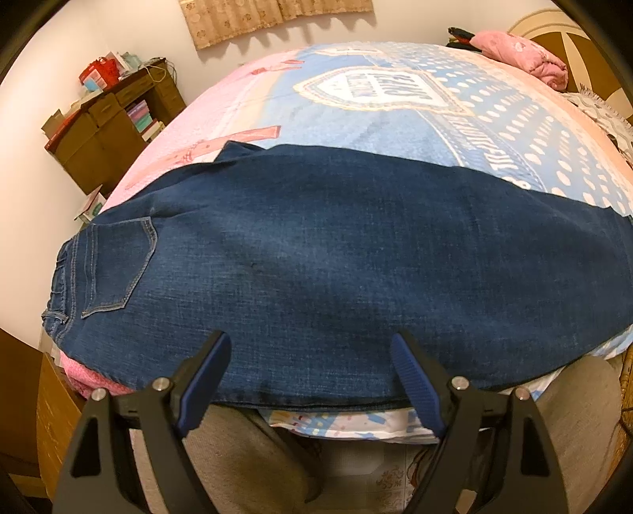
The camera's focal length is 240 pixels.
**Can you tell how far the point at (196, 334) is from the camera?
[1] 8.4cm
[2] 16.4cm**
[2]

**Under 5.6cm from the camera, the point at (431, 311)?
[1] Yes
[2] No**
[2]

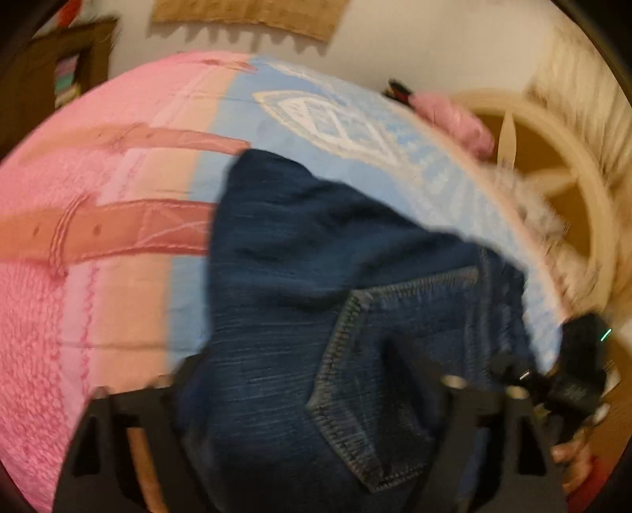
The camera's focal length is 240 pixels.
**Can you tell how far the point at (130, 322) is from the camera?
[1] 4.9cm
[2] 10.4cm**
[2]

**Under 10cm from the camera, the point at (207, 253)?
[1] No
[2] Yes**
[1]

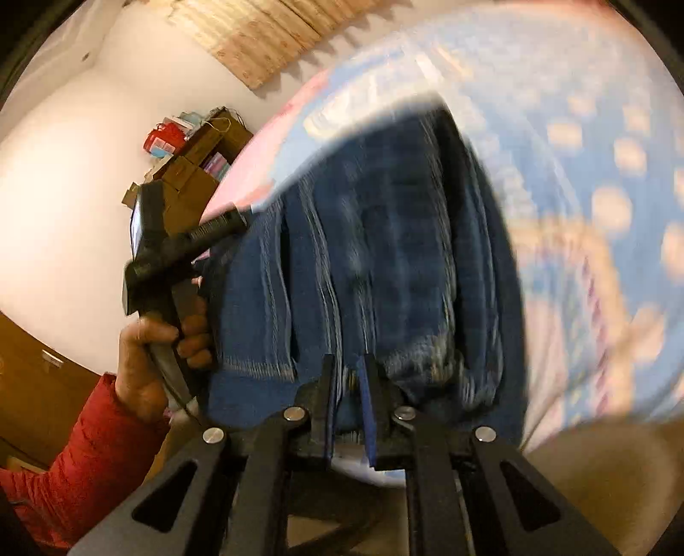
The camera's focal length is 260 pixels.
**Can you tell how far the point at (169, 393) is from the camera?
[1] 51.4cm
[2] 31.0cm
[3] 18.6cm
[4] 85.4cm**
[3]

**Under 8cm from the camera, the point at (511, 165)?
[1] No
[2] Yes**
[1]

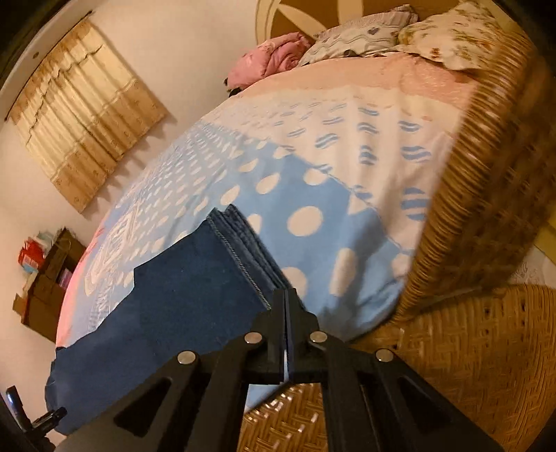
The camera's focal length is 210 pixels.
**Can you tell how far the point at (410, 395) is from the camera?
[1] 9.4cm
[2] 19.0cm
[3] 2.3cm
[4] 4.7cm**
[4]

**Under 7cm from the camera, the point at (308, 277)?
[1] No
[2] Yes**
[1]

